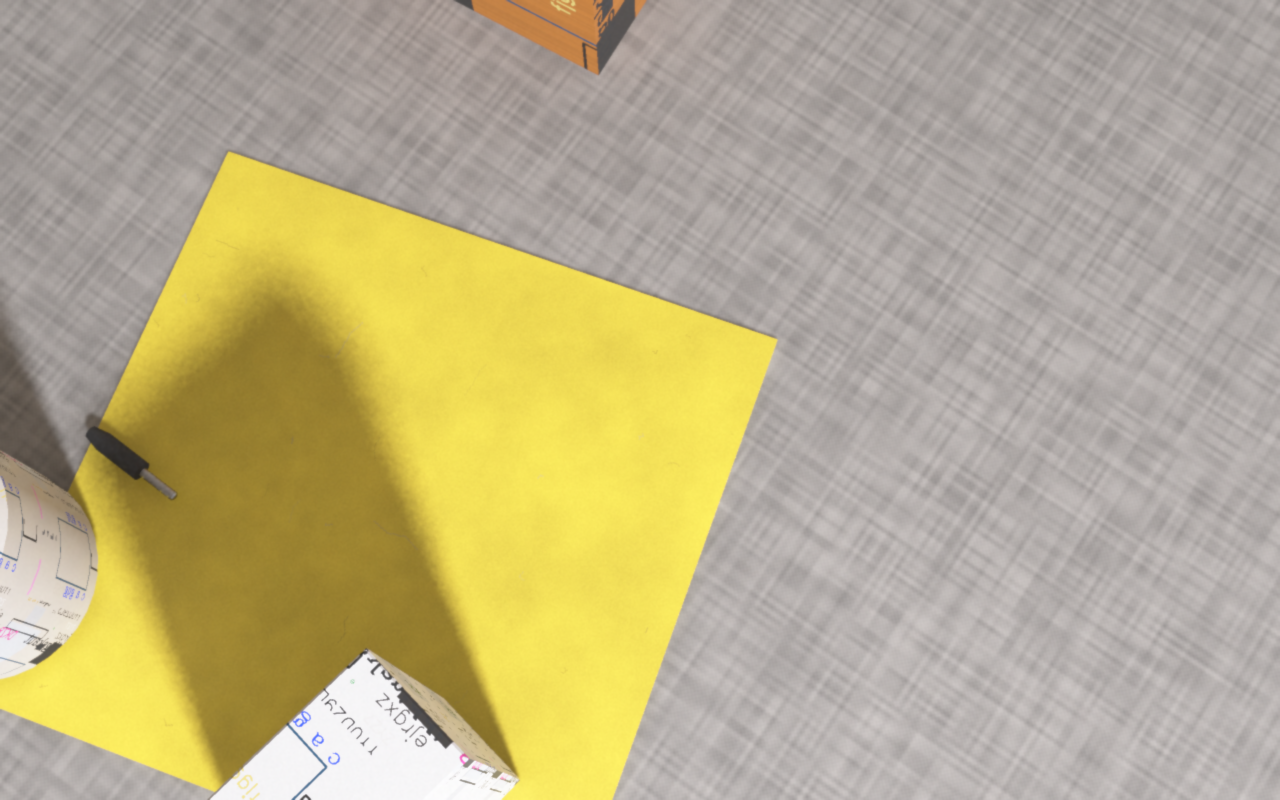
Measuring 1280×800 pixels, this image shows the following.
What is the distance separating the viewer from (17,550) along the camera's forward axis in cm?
54.9

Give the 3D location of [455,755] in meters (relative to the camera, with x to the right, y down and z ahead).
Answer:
(-0.052, 0.100, 0.445)

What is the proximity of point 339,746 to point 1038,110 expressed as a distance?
41.6cm

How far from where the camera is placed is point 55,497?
1.975 feet

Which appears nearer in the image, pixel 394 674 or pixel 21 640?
pixel 394 674

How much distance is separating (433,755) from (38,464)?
11.25 inches

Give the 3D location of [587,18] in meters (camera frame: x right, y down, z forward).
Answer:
(-0.021, -0.156, 0.645)

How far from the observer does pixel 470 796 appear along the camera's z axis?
1.702 feet

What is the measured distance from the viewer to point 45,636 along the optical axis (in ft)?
1.967

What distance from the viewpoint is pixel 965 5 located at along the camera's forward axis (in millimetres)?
697

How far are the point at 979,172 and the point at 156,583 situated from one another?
0.382 m

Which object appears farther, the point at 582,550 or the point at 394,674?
the point at 582,550

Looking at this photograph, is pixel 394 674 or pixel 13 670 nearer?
pixel 394 674

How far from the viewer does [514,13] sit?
67.8cm

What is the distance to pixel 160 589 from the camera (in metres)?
0.630

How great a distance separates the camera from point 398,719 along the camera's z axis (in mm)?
447

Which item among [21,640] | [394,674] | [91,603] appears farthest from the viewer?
[91,603]

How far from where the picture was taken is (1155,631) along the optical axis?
2.044ft

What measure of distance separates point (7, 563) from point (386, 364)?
17.3cm

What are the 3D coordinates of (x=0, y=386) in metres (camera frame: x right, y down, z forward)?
(-0.266, -0.006, 0.656)

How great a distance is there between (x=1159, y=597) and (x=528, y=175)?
1.026 feet

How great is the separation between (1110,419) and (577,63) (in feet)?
0.895

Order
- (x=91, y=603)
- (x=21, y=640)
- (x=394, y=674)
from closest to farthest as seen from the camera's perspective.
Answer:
(x=394, y=674)
(x=21, y=640)
(x=91, y=603)
